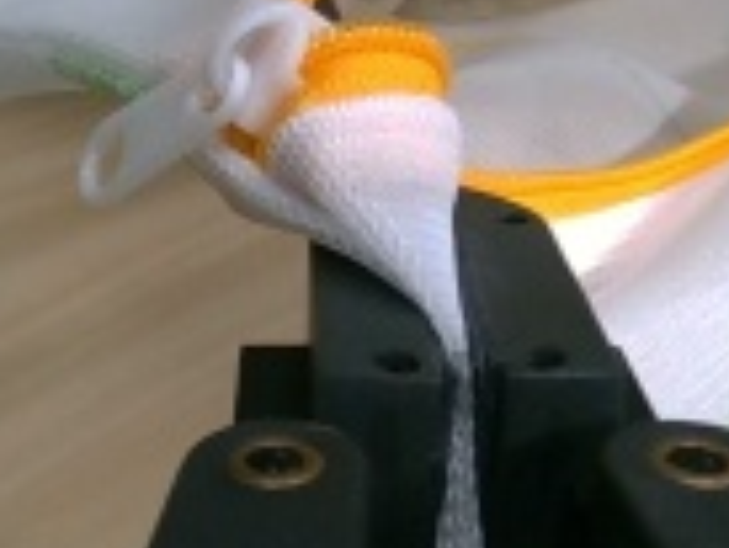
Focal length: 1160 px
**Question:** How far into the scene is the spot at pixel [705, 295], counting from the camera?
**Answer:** about 0.161 metres

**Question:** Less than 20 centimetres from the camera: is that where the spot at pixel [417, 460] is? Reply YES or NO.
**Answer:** YES

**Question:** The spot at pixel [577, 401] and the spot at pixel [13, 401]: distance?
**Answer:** about 0.206 metres

